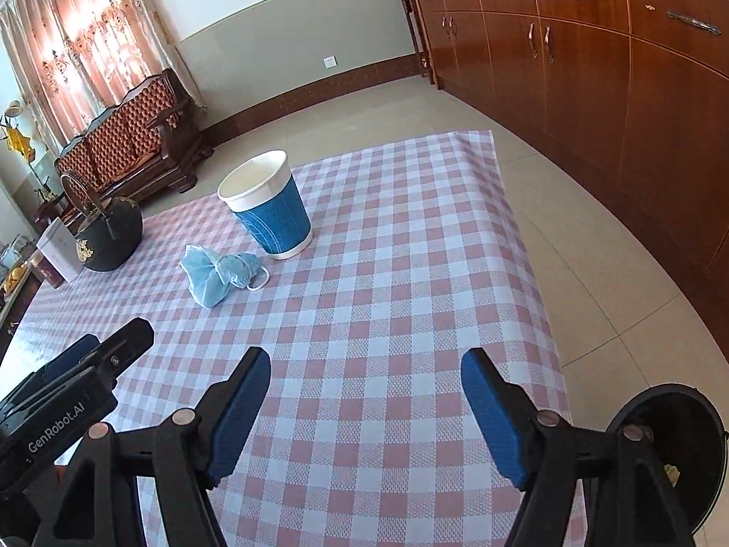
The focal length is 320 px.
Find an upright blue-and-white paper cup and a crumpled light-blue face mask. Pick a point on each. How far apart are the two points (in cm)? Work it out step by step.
Upright blue-and-white paper cup: pixel (270, 205), depth ≈ 25.5 cm
Crumpled light-blue face mask: pixel (220, 273), depth ≈ 26.5 cm
Gap across the image ≈ 7.5 cm
Depth gap = 26.5 - 25.5 = 1.0 cm
Total distance = sqrt(gap across the image^2 + depth gap^2) = sqrt(7.5^2 + 1.0^2) = 7.6 cm
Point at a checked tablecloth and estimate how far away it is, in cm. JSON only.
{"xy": [387, 273], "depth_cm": 25.1}
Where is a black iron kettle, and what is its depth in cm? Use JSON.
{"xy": [107, 231], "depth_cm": 38.7}
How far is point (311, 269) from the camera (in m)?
0.28
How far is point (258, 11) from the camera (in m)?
1.71
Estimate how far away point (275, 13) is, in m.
1.76
